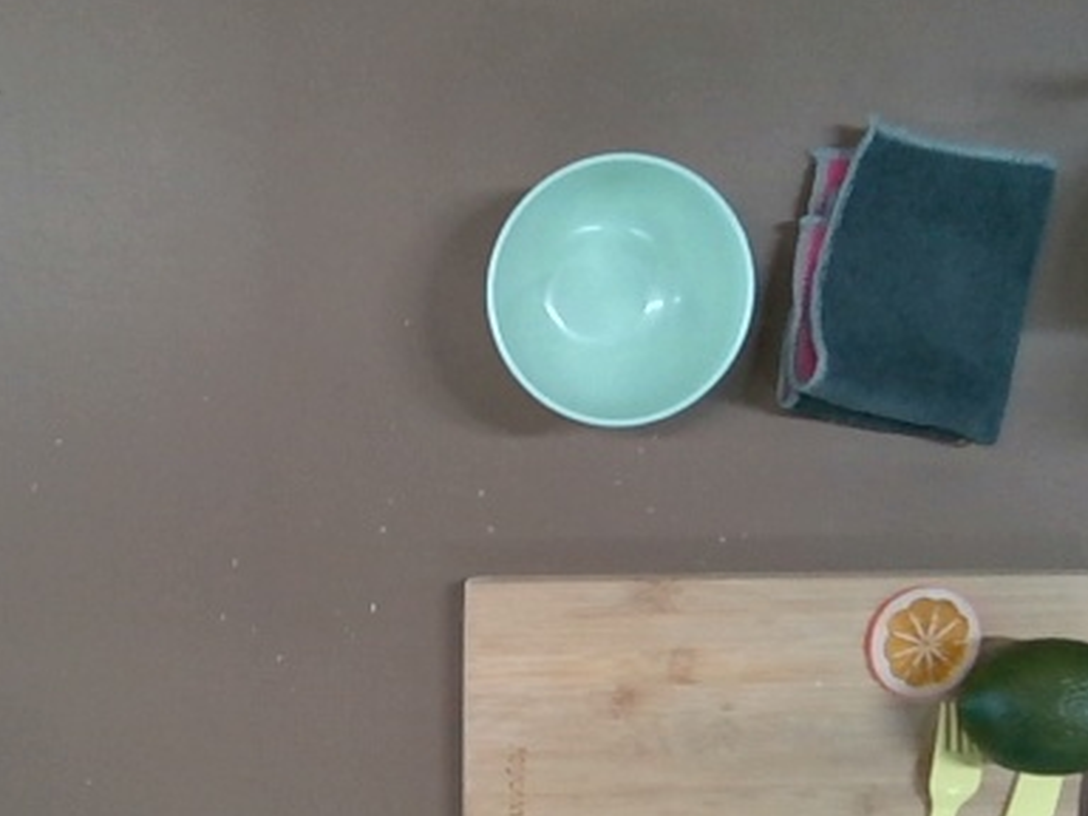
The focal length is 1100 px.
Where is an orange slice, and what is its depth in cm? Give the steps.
Location: (925, 638)
Opposite edges: (925, 587), (925, 698)
Size in pixels = 698 - 587 = 111 px
Physical size ≈ 5.8 cm
Depth = focal length · physical size / size in pixels = 1100 · 5.8 / 111 = 57.5 cm
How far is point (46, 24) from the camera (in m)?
0.521
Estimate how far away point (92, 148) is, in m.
0.530
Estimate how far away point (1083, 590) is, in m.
0.557
